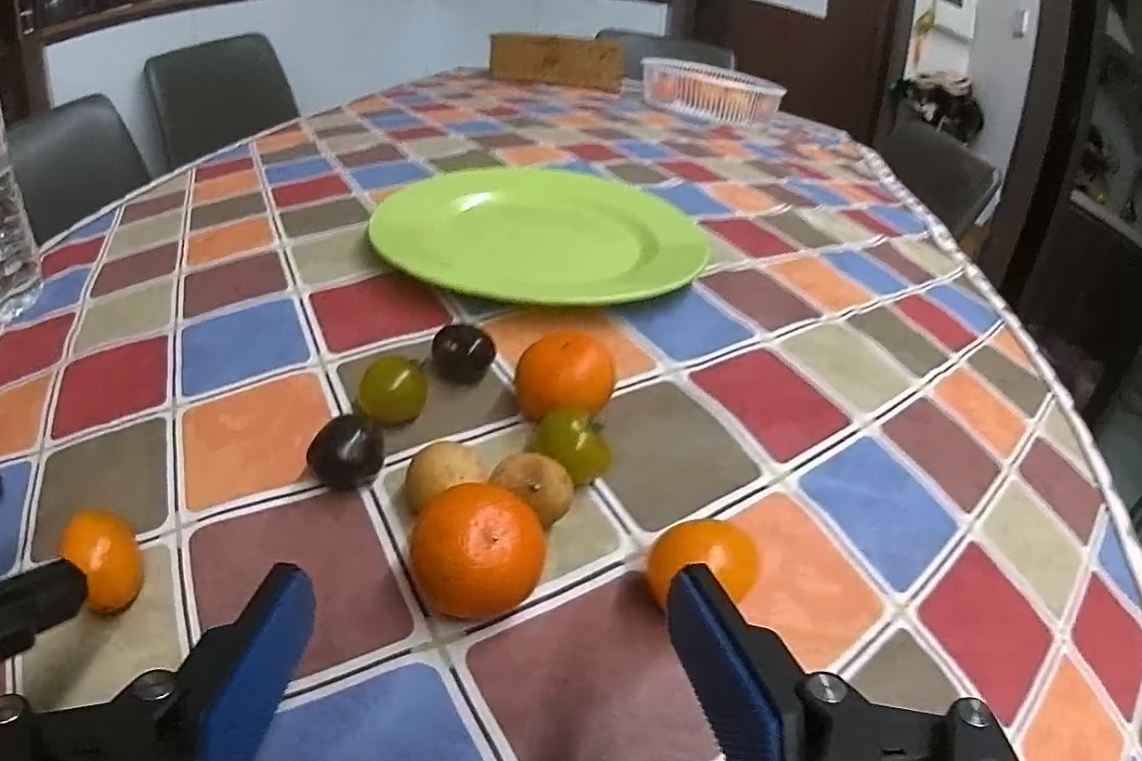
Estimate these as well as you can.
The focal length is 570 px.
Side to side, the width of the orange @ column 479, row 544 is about 3.8 centimeters.
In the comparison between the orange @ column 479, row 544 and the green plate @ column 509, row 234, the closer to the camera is the orange.
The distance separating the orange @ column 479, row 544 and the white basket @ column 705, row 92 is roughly 91.0 centimeters.
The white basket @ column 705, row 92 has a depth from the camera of 78.1 centimeters.
